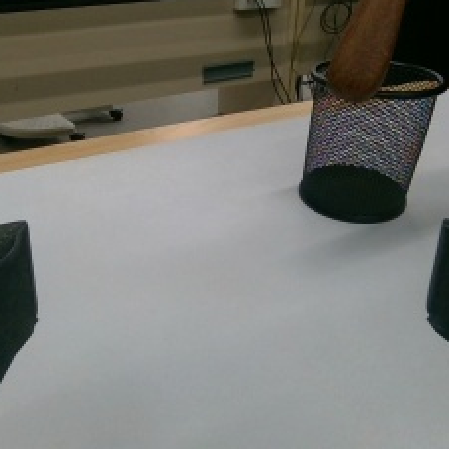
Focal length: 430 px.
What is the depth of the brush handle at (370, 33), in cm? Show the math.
Real size ≈ 2.8 cm
Opposite edges: (348, 23), (395, 44)
Size in pixels = √((395 - 348)² + (44 - 23)²) = 51 px
Depth = focal length · real size / size in pixels = 430 · 2.8 / 51 = 23.6 cm
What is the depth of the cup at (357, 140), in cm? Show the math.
Real size ≈ 7.6 cm
Opposite edges: (309, 134), (421, 148)
Size in pixels = √((421 - 309)² + (148 - 134)²) = 113 px
Depth = focal length · real size / size in pixels = 430 · 7.6 / 113 = 28.9 cm
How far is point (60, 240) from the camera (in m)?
0.307
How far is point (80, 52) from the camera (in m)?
1.365
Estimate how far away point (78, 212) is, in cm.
33.7
